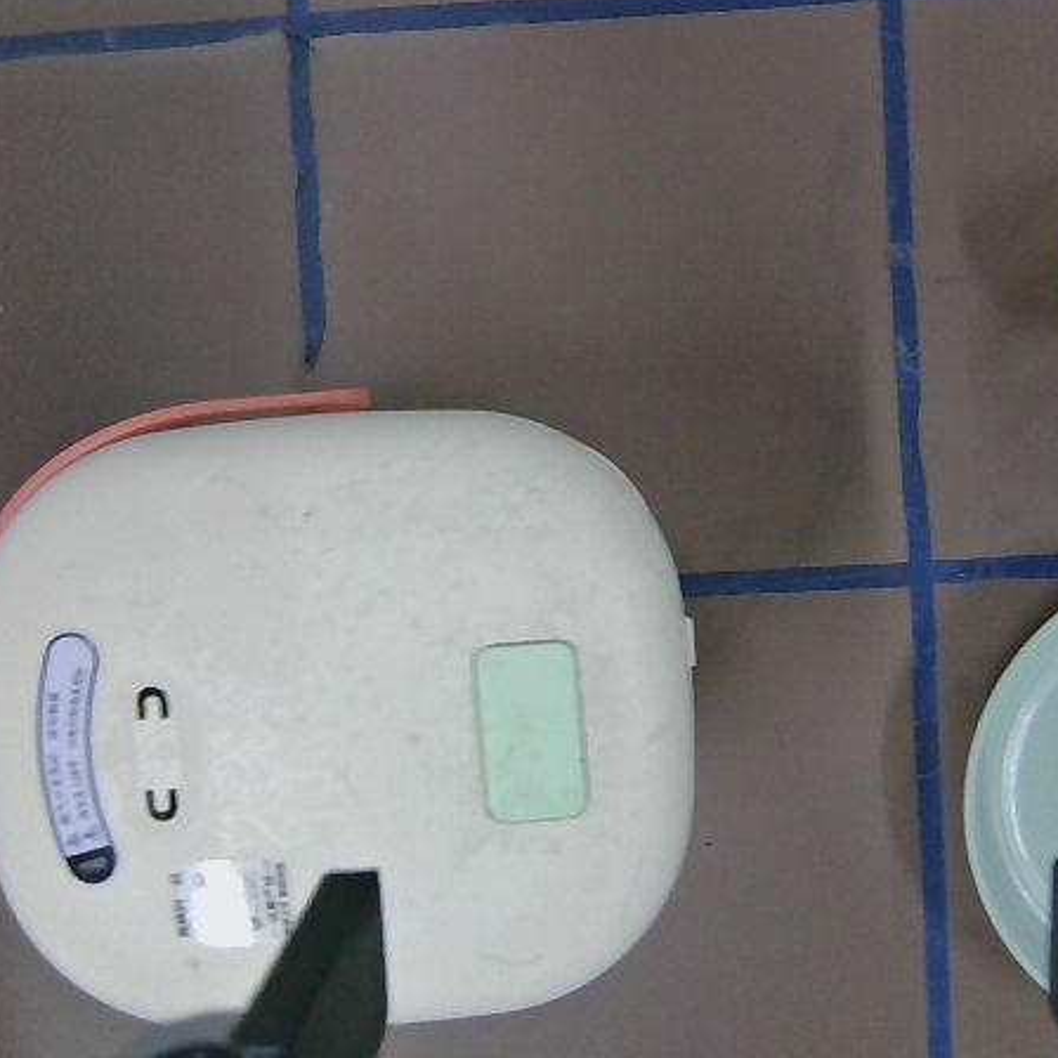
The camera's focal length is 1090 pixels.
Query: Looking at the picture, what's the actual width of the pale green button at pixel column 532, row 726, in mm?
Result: 26 millimetres
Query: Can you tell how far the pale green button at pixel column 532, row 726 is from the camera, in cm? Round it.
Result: 27 centimetres
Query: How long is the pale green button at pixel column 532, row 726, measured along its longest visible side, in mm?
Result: 45 millimetres
